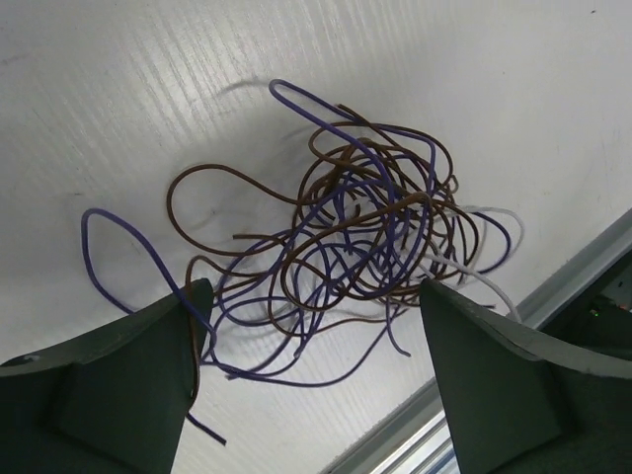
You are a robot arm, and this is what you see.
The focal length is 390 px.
Of point (107, 422) and point (136, 253), the lower depth value goes to point (107, 422).
The distance from the camera to the table near (149, 99) is fourteen centimetres.
The distance between the camera and point (130, 285) comes out to sixteen centimetres.
Along the camera's viewing axis, point (371, 395) is twenty-five centimetres out.
Behind point (171, 407), at a greater camera distance, sits point (328, 20), by five centimetres.
The z-distance from the camera to point (526, 46) is twenty-one centimetres.
A string stretched from the table near (149, 99) to point (328, 20) would measure eight centimetres.
